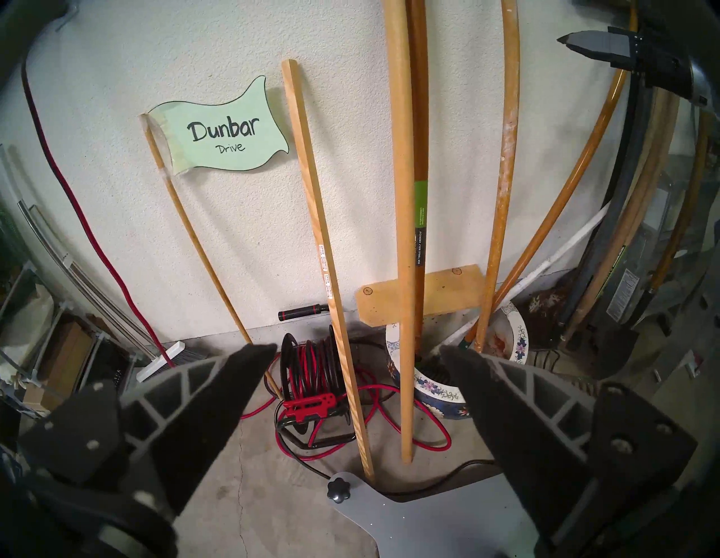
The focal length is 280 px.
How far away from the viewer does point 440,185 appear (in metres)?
0.608

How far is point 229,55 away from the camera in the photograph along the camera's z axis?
38.0 cm

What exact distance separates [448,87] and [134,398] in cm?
59.9

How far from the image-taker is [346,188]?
57.9 centimetres

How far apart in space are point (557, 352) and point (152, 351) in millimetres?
1467

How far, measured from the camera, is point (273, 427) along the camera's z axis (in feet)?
2.945

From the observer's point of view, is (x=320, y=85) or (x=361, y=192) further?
(x=361, y=192)

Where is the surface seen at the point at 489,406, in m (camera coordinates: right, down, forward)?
(0.041, 0.040, 0.081)

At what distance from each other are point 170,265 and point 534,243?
88.9 cm

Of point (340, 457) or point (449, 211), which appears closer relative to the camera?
point (449, 211)

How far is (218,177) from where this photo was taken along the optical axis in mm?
522

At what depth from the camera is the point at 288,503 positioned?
2.407 ft

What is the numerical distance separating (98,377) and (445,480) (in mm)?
1165

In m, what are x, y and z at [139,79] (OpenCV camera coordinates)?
(-0.385, -0.352, 0.370)

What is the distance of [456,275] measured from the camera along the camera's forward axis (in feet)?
2.638

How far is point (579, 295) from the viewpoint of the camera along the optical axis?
27.32 inches

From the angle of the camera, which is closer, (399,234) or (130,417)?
(130,417)

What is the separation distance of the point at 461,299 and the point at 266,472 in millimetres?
818

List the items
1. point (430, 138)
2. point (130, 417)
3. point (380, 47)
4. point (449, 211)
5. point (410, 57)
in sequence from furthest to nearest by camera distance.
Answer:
point (449, 211), point (430, 138), point (380, 47), point (410, 57), point (130, 417)

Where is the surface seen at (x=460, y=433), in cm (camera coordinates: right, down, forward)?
(31.6, 47.5, 79.7)

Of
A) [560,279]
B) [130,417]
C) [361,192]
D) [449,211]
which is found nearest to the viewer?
[130,417]

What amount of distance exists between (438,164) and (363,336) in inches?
26.73

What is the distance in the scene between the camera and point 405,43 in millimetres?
317
